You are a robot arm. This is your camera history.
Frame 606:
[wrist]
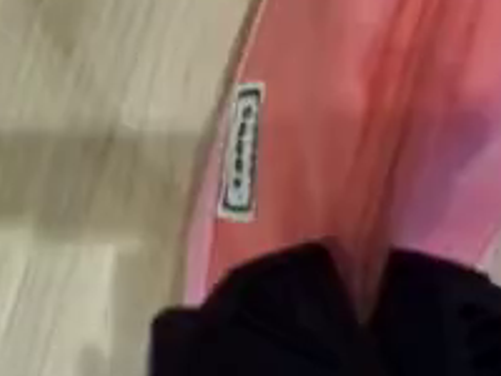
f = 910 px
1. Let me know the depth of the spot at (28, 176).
11.0 inches
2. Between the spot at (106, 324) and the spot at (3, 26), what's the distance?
3.9 inches
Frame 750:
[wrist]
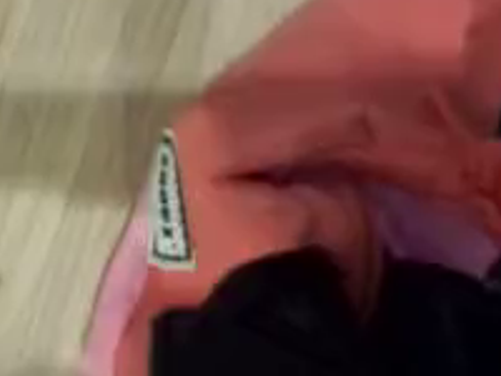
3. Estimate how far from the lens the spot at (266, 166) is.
7.8 inches
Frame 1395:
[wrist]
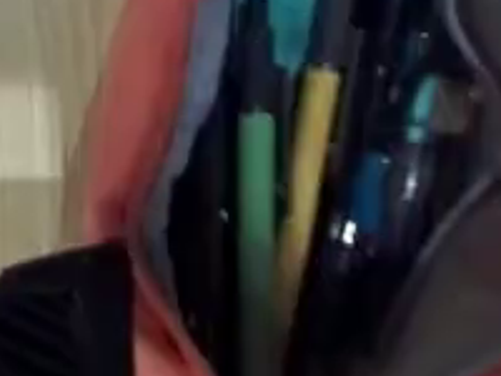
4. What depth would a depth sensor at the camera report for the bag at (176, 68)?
8.3 inches
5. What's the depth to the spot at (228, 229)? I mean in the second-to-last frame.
7.7 inches
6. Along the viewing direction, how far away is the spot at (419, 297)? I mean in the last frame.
10.0 inches
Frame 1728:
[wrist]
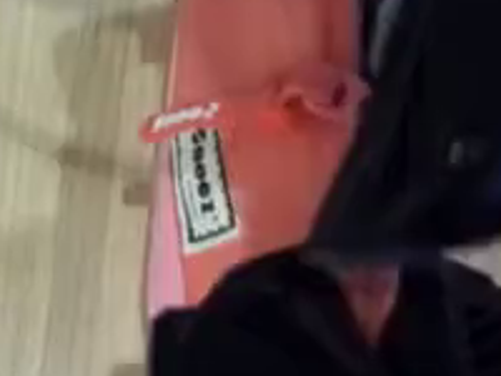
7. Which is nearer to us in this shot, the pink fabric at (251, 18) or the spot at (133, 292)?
the pink fabric at (251, 18)
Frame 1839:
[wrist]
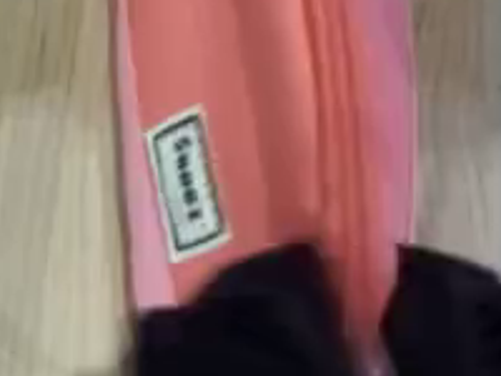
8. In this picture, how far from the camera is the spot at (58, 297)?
10.6 inches
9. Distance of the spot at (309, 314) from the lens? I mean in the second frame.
6.7 inches
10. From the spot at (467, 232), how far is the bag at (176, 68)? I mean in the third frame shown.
3.7 inches
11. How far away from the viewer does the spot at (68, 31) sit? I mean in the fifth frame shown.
11.8 inches
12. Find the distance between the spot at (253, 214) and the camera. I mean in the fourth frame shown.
8.2 inches
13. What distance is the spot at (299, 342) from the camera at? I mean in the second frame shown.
6.3 inches
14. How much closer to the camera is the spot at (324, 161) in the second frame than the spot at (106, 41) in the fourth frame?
4.0 inches
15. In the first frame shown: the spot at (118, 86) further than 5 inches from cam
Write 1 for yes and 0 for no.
1
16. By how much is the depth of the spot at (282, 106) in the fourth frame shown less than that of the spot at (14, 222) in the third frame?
2.9 inches
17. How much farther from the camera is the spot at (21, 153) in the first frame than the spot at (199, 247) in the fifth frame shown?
2.4 inches
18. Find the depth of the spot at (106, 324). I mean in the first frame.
11.0 inches
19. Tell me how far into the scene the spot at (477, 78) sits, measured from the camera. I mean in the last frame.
12.6 inches
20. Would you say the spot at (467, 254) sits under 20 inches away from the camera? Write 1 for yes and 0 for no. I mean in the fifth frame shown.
1
